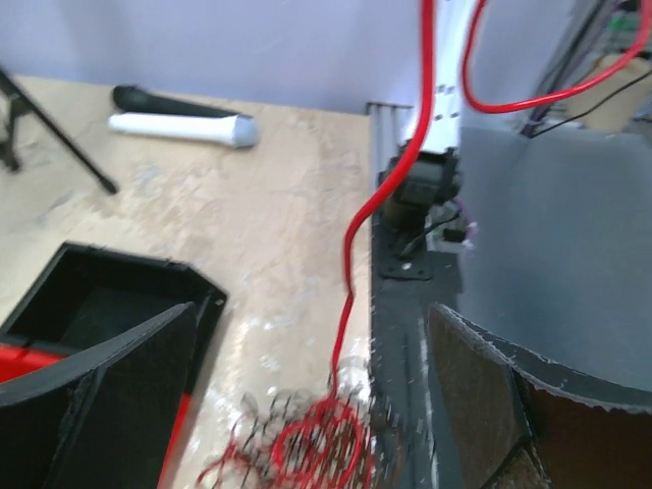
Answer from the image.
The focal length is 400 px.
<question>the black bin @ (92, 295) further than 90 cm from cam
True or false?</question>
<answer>false</answer>
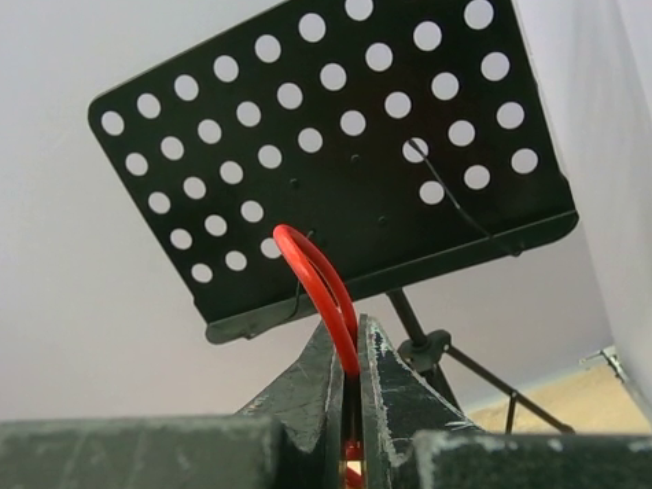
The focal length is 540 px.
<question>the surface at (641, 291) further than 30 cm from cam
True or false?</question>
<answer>true</answer>
